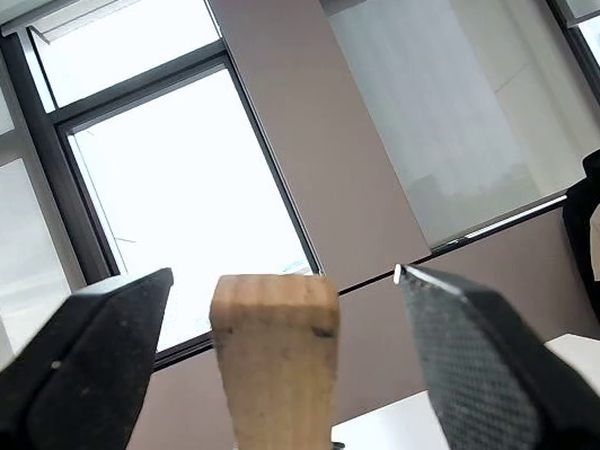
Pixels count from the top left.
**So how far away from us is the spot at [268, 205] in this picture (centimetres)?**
About 164.2cm.

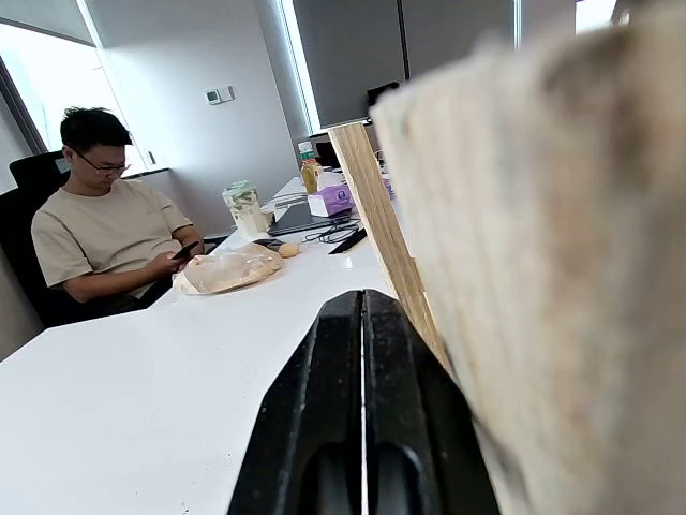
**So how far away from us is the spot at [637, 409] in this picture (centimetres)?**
About 4.4cm.

